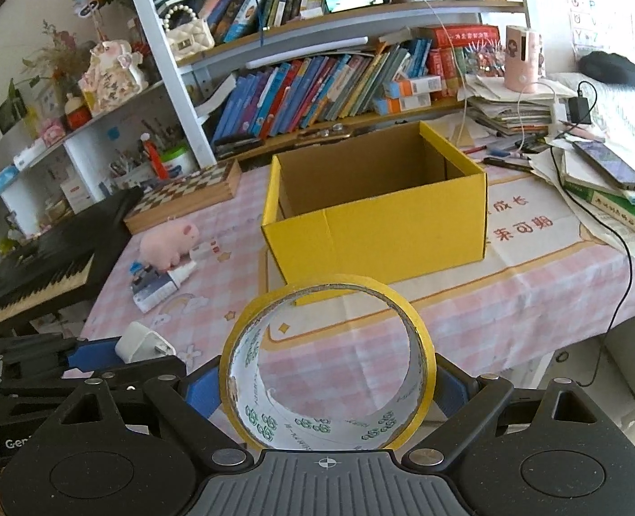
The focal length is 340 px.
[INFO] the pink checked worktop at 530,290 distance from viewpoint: 32.2 centimeters
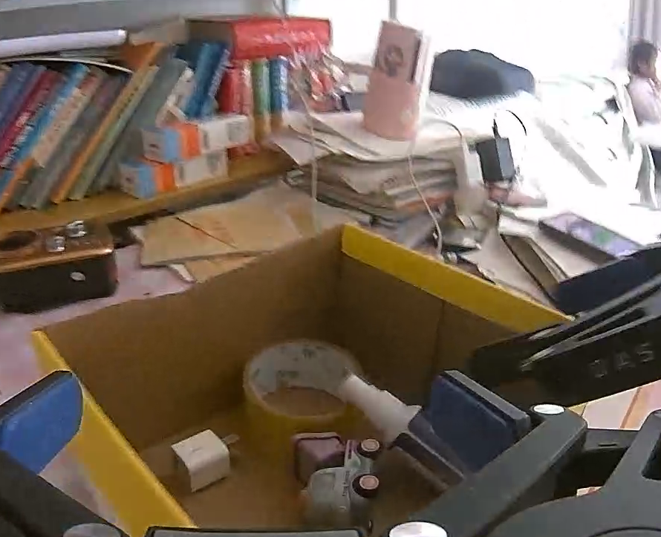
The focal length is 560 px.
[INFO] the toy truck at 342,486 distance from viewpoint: 28.1 centimeters
